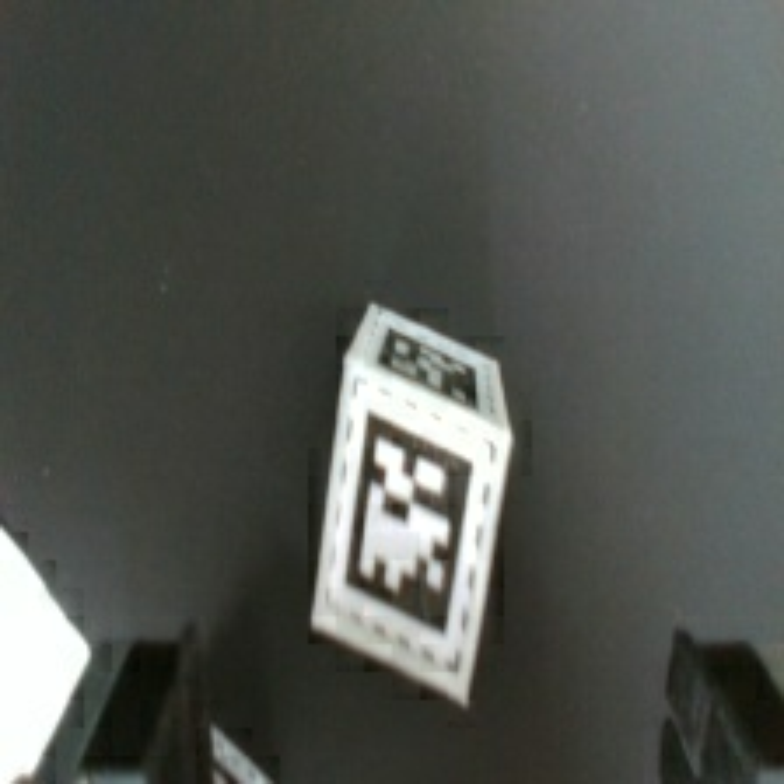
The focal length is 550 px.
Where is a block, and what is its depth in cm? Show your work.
Pixel: (421, 435)
Opposite edges: (330, 493), (500, 516)
Size in the image = sqrt((500 - 330)**2 + (516 - 493)**2) = 172 px
True size ~ 3.1 cm
Depth = focal length * true size / size in the image = 550 * 3.1 / 172 = 9.9 cm
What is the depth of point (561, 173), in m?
0.120
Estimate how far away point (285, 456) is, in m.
0.134
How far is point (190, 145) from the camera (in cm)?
12.6
